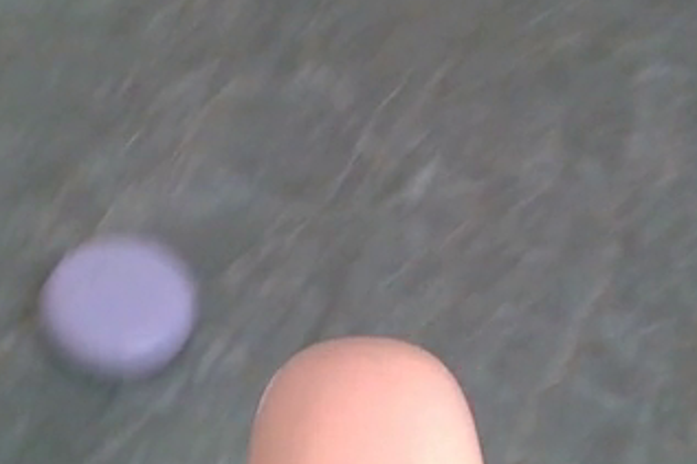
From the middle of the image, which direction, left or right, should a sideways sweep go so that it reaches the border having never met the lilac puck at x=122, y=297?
right
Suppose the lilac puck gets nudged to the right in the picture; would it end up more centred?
yes
